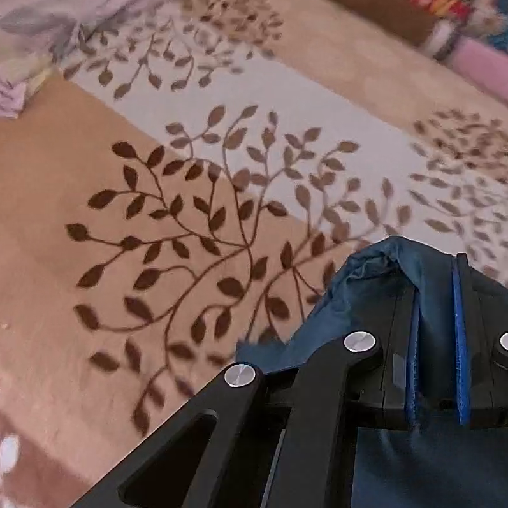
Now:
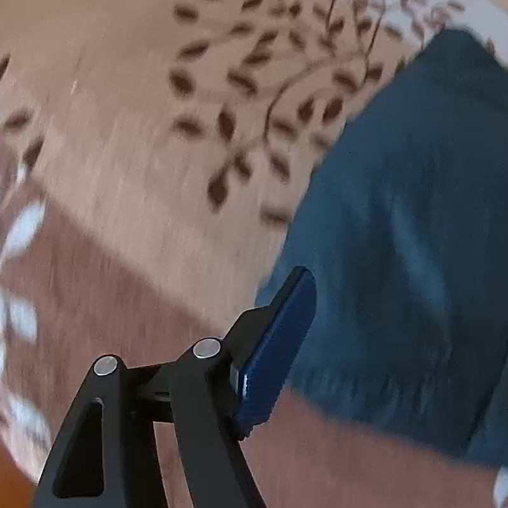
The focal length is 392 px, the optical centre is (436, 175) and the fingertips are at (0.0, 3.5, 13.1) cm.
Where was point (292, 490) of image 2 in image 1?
out of view
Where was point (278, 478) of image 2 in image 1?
out of view
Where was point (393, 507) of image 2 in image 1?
out of view
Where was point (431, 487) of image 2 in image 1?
out of view
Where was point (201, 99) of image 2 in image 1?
[107, 329]
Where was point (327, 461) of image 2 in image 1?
out of view
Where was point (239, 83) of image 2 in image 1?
[136, 307]
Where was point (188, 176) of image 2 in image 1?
[115, 409]
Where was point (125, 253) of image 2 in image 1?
[87, 475]
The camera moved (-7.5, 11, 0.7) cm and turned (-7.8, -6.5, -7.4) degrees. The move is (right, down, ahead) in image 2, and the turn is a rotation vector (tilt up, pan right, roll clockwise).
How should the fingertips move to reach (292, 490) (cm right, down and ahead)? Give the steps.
Match in image 1: out of view, so can't triangulate
Depth by eye ≈ 14.9 cm
Right of the camera ≈ -7.8 cm
Down from the camera ≈ 17.0 cm
From the fingertips = (right, down, depth) − fingertips = (-7.8, 17.0, 14.9) − (0.0, 3.5, 13.1) = (-7.8, 13.5, 1.8) cm
Between the fingers? no
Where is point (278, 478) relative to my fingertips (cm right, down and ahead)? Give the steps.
Match in image 1: out of view, so can't triangulate
Depth by eye ≈ 14.9 cm
Right of the camera ≈ -8.5 cm
Down from the camera ≈ 16.2 cm
From the fingertips = (right, down, depth) − fingertips = (-8.5, 16.2, 14.9) − (0.0, 3.5, 13.1) = (-8.5, 12.7, 1.8) cm
Between the fingers? no
